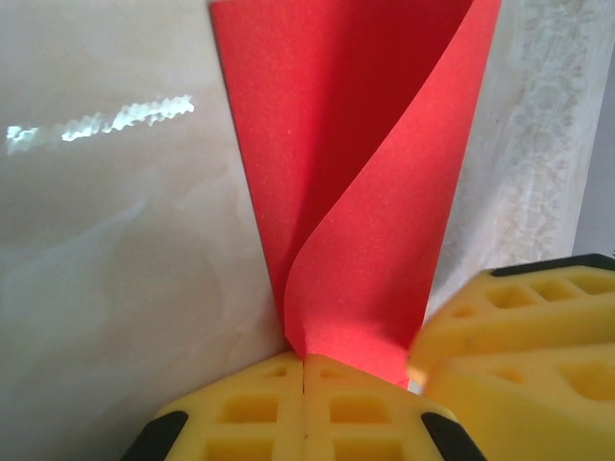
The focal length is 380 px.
The sideways correction needed to align the end effector with the creased red paper sheet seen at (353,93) is 1.0 cm right.
Along the gripper's pointing direction, the creased red paper sheet lies ahead of the fingertips by 1.5 cm.
